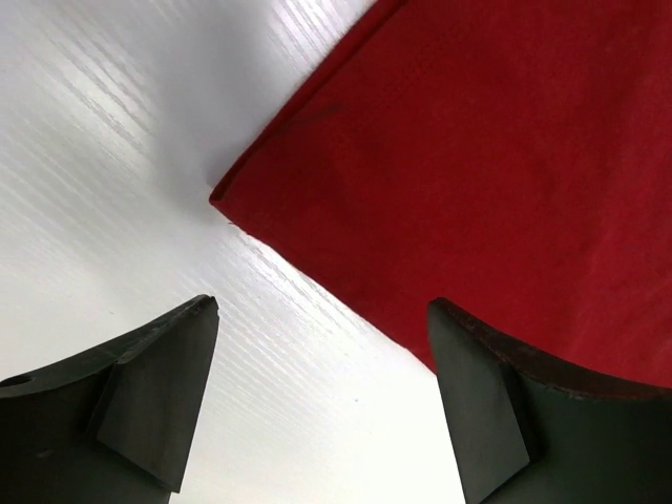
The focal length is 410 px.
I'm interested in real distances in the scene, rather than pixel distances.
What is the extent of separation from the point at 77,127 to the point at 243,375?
0.140 m

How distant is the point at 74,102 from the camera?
0.140 m

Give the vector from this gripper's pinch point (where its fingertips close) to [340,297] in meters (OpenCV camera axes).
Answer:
(0.007, 0.004, 0.056)

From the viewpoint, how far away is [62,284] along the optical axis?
0.568ft

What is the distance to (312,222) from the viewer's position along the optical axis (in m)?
0.180

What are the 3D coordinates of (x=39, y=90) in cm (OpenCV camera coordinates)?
(-10.0, -5.6, 13.6)

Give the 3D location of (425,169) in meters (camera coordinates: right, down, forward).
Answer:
(0.038, -0.038, 0.179)

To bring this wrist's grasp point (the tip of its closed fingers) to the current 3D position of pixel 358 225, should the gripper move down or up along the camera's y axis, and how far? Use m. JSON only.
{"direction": "up", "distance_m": 0.031}

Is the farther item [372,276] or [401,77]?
[372,276]

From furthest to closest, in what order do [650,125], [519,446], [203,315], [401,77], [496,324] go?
[496,324] > [650,125] > [401,77] > [203,315] > [519,446]

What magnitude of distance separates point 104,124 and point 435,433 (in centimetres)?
26.6

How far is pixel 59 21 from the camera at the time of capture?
12.8 centimetres

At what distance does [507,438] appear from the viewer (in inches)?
3.20

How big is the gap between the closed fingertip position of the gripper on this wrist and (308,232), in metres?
0.043

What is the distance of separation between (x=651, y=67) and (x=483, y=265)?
0.356 feet

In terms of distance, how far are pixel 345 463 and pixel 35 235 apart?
230mm

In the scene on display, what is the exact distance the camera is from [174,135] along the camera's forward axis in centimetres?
15.2

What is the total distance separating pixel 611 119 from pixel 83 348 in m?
0.263

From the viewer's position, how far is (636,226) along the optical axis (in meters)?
0.216

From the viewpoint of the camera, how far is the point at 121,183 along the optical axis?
0.157m

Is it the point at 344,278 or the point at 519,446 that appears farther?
the point at 344,278

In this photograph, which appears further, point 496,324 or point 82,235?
point 496,324

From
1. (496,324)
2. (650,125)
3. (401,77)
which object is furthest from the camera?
(496,324)

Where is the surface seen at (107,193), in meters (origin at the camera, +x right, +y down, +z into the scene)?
(-0.090, -0.025, 0.158)

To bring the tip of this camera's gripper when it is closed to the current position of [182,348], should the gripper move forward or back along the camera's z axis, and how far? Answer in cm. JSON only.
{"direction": "back", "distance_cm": 3.1}

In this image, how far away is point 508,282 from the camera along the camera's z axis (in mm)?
221

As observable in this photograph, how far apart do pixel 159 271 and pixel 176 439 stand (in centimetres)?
8.6
